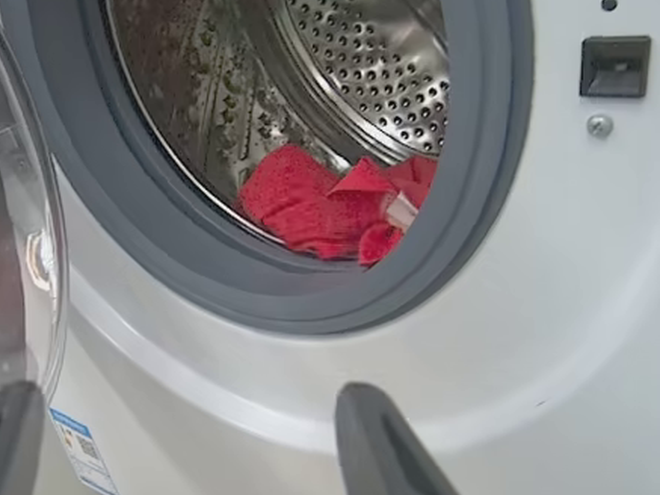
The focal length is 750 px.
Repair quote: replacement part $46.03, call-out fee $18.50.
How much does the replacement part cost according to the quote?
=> $46.03
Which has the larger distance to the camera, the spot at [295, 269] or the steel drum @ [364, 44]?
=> Of the spot at [295, 269] and the steel drum @ [364, 44], the camera is farther from the steel drum @ [364, 44].
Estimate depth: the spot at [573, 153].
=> Relative to the camera, the spot at [573, 153] sits at a depth of 30.6 centimeters.
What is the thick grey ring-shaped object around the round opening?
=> It is the rubber door seal of a washing machine.
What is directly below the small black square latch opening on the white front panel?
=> A metal screw is directly below it.
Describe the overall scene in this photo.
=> A white front-loading appliance stands with its round door open, showing a shiny metal interior with red cloth lying at the bottom. A grey rubber seal rings the opening, and part of the transparent door is visible at the left. Two dark gripper fingers reach in from the bottom edge of the photo.
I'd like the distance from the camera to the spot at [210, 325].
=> Along the camera's viewing axis, the spot at [210, 325] is 48.4 centimeters out.
